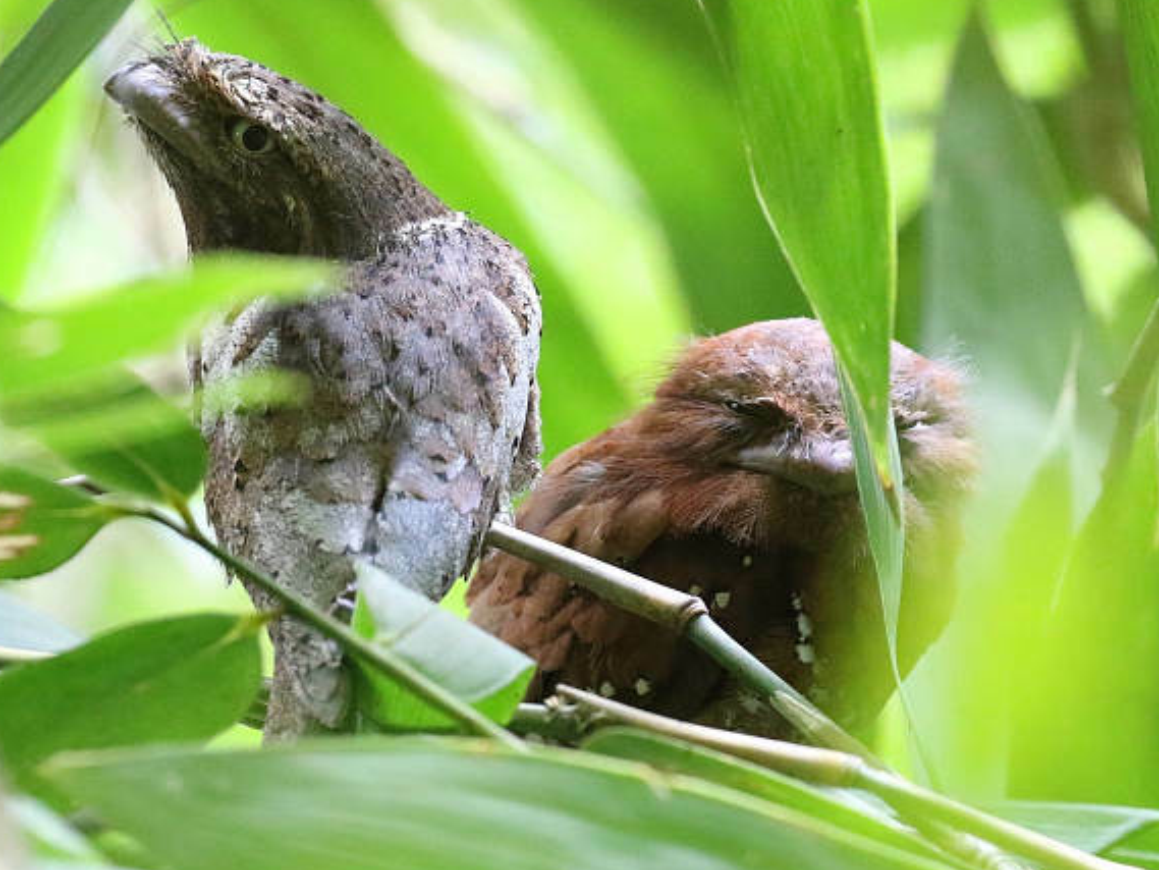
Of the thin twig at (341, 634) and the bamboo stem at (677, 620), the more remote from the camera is the bamboo stem.
